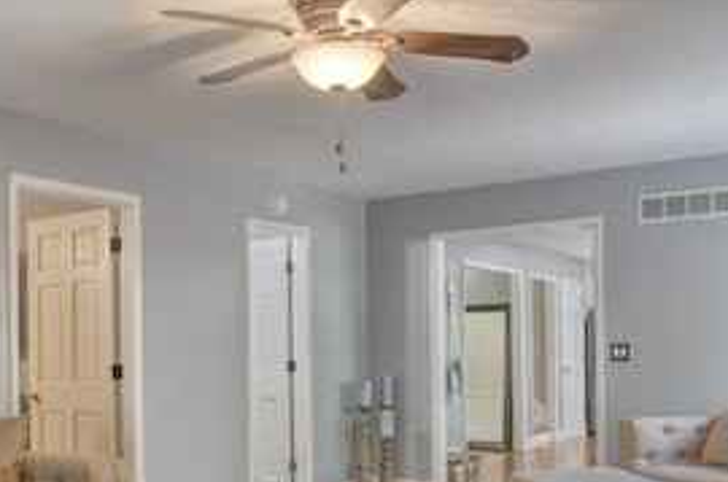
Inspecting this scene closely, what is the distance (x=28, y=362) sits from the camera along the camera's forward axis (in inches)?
209

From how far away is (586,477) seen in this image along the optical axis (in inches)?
176

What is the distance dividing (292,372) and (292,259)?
0.83m

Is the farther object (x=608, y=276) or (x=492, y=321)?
(x=492, y=321)

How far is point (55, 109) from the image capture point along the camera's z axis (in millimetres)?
4362

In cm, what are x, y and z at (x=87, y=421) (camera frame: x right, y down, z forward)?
(-161, 105, 491)

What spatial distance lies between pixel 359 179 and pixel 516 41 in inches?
137

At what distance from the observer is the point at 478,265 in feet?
29.0

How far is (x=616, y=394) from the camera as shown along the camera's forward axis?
233 inches

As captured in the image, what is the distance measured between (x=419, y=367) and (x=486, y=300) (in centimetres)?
353

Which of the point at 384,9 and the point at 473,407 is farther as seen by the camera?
the point at 473,407

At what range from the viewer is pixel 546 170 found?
614 centimetres

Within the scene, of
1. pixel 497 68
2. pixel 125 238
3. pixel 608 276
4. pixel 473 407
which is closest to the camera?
pixel 497 68

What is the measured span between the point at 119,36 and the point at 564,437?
8590 mm

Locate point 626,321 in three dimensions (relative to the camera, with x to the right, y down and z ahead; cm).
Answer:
(176, 56, 593)

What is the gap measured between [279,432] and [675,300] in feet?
9.47

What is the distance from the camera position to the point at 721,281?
5676 mm

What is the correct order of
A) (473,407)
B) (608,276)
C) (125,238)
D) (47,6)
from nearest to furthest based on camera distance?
(47,6), (125,238), (608,276), (473,407)

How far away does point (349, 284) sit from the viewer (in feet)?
22.5

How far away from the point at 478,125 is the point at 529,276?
5.30 metres

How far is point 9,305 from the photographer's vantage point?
423cm

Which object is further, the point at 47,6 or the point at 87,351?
the point at 87,351

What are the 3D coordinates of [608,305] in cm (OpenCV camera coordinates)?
(164, 46, 599)
